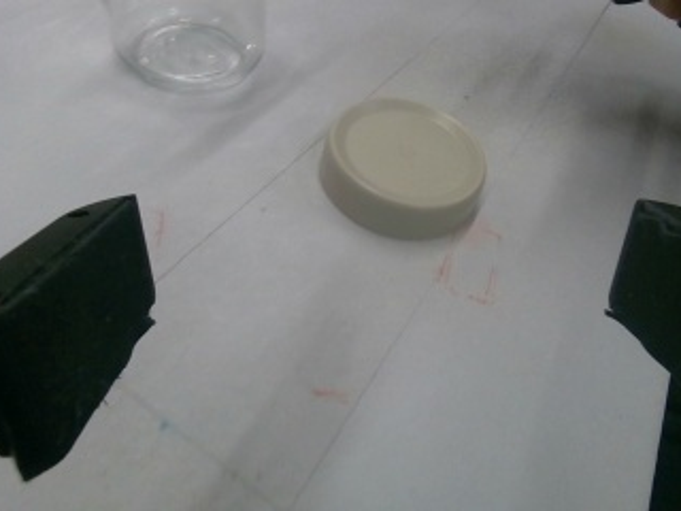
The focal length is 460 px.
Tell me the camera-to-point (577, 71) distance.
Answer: ~34.5cm.
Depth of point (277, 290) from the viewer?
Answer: ~19.4cm.
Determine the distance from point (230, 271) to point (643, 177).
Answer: ~25.6cm.
